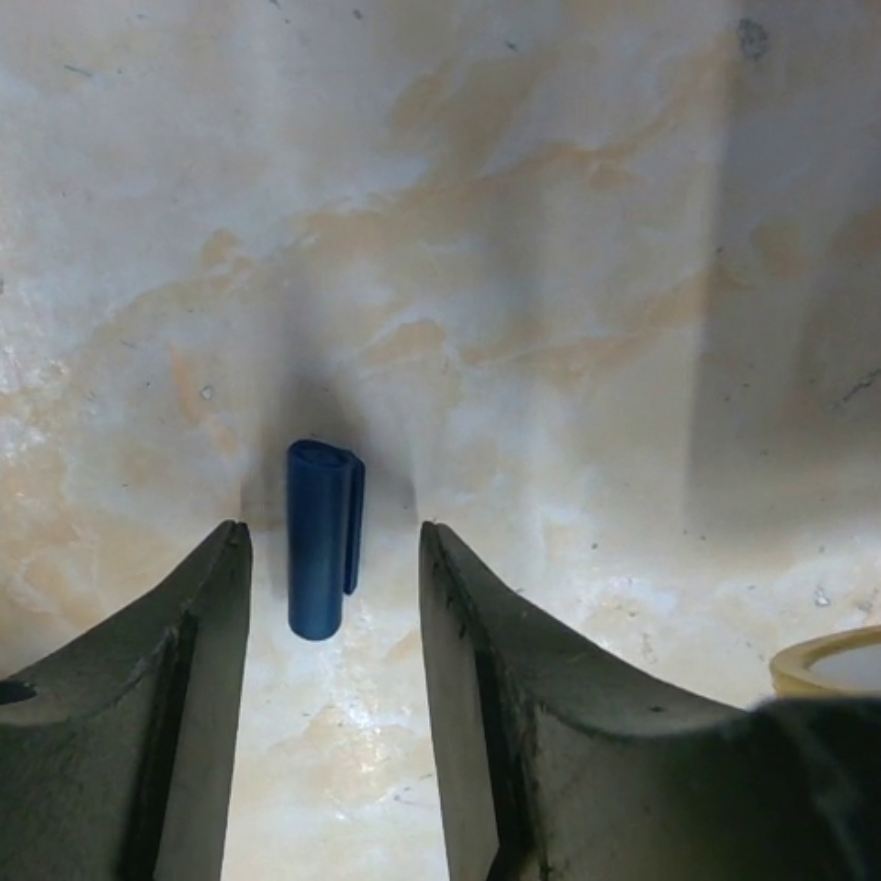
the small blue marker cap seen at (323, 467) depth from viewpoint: 143 mm
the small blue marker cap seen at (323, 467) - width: 14 mm
